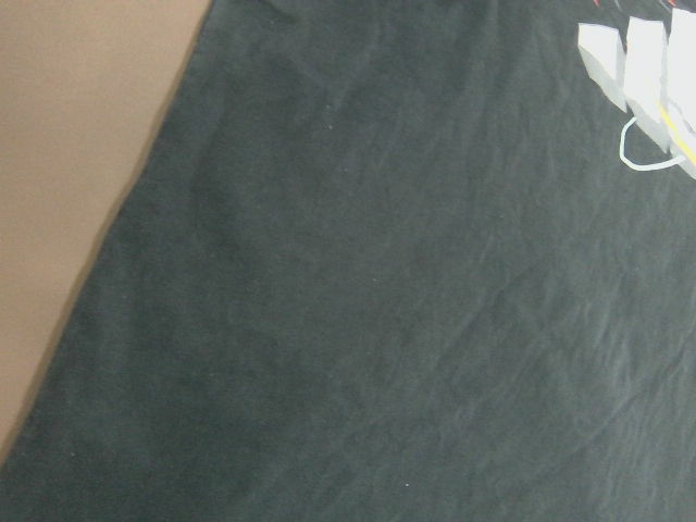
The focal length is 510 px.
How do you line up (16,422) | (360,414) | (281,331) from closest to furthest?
(16,422)
(281,331)
(360,414)

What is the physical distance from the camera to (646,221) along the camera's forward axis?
35.3cm

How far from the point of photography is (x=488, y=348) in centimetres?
29.2

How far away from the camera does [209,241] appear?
0.22 meters

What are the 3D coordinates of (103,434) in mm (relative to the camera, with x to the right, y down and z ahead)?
(-99, 69, 204)

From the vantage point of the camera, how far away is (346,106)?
24.7cm

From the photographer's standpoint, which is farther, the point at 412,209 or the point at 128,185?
the point at 412,209

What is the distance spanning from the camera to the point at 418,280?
269 millimetres

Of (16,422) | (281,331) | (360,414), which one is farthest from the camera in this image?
(360,414)

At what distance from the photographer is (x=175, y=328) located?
215 millimetres

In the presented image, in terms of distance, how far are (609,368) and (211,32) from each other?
1.030 ft

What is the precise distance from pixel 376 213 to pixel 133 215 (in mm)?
114

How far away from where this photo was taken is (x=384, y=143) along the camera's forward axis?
25.7 cm

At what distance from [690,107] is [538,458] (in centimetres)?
27.9

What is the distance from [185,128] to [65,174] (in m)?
0.05

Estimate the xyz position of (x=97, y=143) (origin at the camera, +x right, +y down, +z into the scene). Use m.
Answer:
(-0.100, -0.048, 0.201)

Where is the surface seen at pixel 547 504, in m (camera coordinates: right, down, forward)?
(0.125, 0.151, 0.318)

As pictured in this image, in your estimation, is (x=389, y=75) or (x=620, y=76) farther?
(x=620, y=76)

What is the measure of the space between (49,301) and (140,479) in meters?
0.08

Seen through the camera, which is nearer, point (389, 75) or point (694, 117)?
point (389, 75)

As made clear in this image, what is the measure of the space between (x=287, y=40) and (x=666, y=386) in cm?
35.1

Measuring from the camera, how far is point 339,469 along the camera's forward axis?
9.92 inches

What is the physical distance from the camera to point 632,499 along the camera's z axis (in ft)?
1.17
